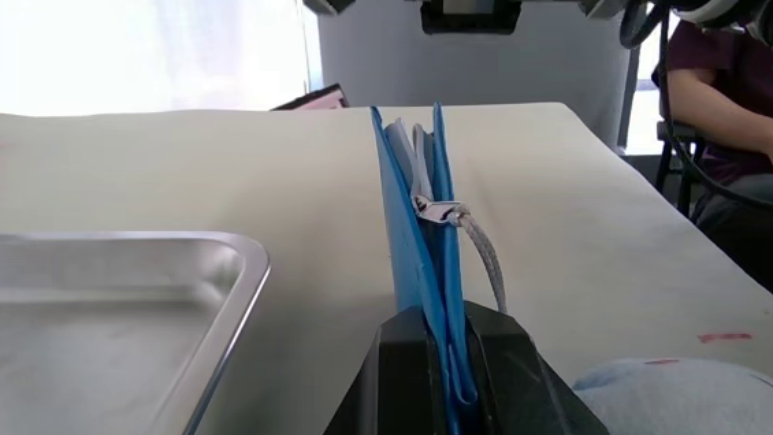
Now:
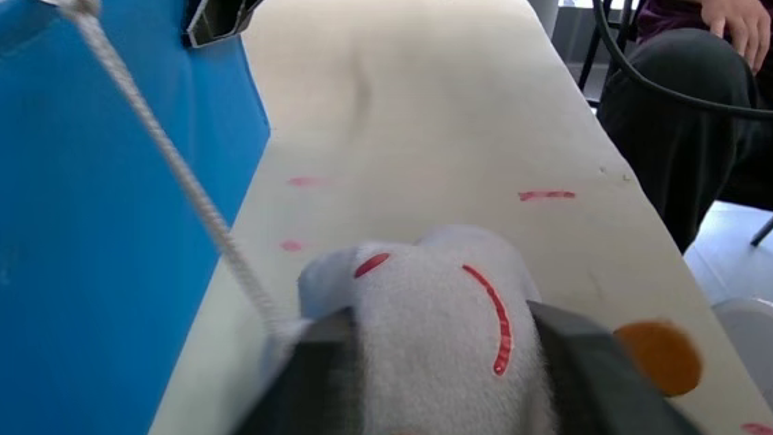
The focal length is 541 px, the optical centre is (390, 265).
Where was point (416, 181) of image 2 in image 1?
[599, 328]
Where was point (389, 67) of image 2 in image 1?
[534, 230]
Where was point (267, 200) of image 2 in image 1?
hidden
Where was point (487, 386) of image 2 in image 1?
out of view
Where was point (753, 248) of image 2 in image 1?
out of view
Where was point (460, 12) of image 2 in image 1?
[576, 179]
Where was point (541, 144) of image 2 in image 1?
[699, 291]
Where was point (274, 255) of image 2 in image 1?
hidden
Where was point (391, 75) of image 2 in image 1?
[539, 237]
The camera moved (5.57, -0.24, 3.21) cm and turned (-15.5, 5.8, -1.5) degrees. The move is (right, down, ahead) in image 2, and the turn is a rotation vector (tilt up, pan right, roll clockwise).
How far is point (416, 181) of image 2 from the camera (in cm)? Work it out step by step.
In image 1: (599, 328)
Lens distortion: small
Corrected for the turn = (599, 328) rotated by (15.5, -5.8, 1.5) degrees = (539, 186)
Disparity in x = 539 - 416 = 123 px
Pixels from centre = 539 - 390 = 149 px
Depth = (focal length * move right - pixels from centre * move ahead) / disparity = (541 * 5.57 - 149 * 3.21) / 123 = (3013.37 - 478.29) / 123 = 2535.08 / 123 = 20.6 cm
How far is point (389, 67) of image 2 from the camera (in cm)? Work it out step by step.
In image 1: (534, 230)
Lens distortion: small
Corrected for the turn = (534, 230) rotated by (15.5, -5.8, 1.5) degrees = (485, 82)
Disparity in x = 485 - 389 = 96 px
Pixels from centre = 485 - 390 = 95 px
Depth = (focal length * move right - pixels from centre * move ahead) / disparity = (541 * 5.57 - 95 * 3.21) / 96 = (3013.37 - 304.95) / 96 = 2708.42 / 96 = 28.2 cm
